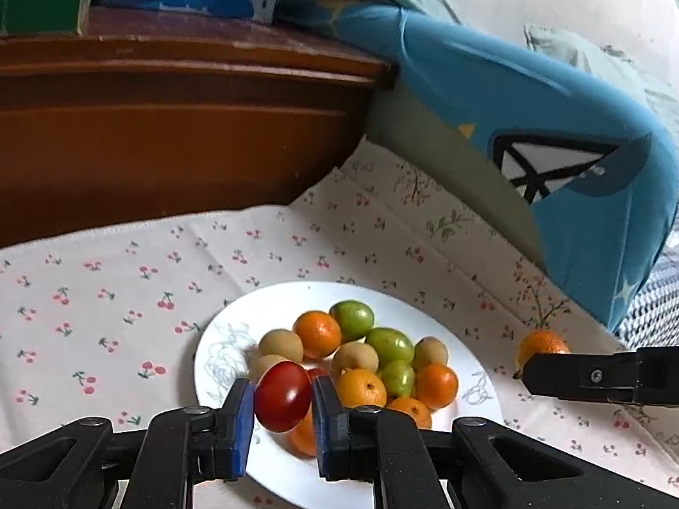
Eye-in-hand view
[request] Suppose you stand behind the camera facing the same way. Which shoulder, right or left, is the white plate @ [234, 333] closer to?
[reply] left
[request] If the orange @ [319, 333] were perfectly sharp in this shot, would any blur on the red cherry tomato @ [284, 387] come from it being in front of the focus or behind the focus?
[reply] in front of the focus
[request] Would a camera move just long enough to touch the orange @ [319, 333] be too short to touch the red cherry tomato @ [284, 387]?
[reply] no
